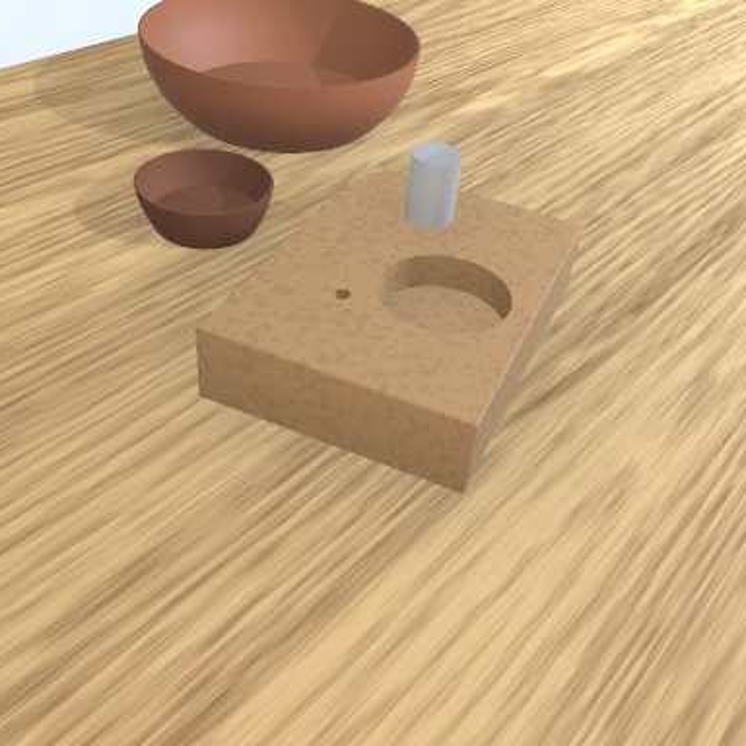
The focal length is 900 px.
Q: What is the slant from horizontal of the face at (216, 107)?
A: 72 deg
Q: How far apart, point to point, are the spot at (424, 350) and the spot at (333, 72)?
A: 25.1 centimetres
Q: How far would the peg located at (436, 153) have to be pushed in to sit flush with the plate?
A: 2.3 centimetres
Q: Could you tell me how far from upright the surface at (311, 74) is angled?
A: 89 deg
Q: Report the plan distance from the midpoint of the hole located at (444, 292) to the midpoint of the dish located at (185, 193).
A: 11.1 centimetres
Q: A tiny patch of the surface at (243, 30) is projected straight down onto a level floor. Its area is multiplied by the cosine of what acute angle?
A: 64 deg
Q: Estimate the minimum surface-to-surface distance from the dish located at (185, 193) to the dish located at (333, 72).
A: 2.3 centimetres
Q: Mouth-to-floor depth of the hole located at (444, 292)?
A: 1.2 centimetres
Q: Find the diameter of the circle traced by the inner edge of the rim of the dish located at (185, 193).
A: 4.8 centimetres
